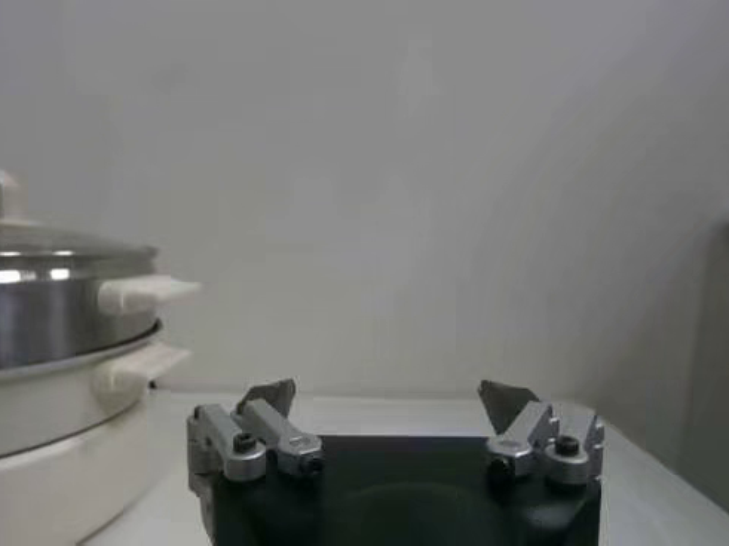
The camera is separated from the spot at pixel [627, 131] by 70.0 centimeters.
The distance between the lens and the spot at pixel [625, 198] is 70.9 centimeters.
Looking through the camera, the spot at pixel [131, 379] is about 36.0 centimeters away.
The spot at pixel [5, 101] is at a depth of 70.6 centimeters.
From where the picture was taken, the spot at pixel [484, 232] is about 71.4 centimeters away.
